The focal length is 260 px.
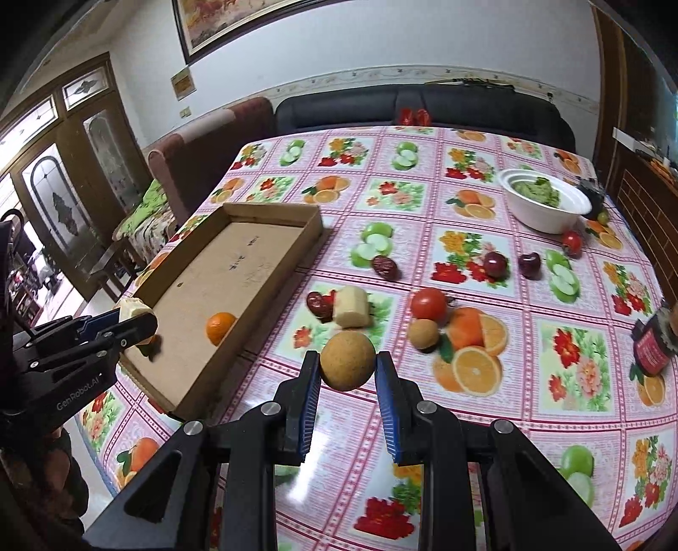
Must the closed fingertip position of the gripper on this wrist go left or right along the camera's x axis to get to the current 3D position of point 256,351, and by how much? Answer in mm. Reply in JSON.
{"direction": "left", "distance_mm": 90}

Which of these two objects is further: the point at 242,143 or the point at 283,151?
the point at 242,143

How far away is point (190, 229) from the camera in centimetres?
44.1

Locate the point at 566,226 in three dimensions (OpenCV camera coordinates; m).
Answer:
(0.292, -0.086, 0.245)

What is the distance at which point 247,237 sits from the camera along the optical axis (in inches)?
14.82

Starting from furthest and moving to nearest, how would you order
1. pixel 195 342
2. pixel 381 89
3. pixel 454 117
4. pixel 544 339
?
pixel 381 89 > pixel 454 117 > pixel 195 342 > pixel 544 339

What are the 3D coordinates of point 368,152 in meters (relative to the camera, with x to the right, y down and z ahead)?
(0.044, -0.273, 0.460)

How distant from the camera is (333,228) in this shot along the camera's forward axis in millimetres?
358

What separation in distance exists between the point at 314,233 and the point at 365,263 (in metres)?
0.08

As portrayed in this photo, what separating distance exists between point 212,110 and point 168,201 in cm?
119.5

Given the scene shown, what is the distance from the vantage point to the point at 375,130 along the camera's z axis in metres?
0.48

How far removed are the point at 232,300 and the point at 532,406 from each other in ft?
1.07

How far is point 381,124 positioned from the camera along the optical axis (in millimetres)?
1239

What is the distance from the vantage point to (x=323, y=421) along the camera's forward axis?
7.43 inches

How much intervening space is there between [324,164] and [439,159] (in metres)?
0.22

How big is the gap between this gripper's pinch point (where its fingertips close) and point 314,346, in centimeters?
11.6

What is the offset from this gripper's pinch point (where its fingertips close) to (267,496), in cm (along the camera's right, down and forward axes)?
(-1.8, 0.8, -8.7)

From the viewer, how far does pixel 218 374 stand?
21.4cm

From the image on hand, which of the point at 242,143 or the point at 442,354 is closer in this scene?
the point at 442,354

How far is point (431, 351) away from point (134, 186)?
358.5cm

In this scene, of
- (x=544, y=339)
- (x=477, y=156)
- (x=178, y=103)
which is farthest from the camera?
(x=178, y=103)

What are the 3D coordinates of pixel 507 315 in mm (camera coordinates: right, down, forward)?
(160, 24, 222)

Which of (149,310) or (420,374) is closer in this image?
(149,310)

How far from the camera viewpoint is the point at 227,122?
4.020 ft

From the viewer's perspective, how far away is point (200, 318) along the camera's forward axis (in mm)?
277

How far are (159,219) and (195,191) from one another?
0.64m

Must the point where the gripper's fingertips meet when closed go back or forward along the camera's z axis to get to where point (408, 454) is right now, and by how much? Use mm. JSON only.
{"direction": "back", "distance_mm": 69}
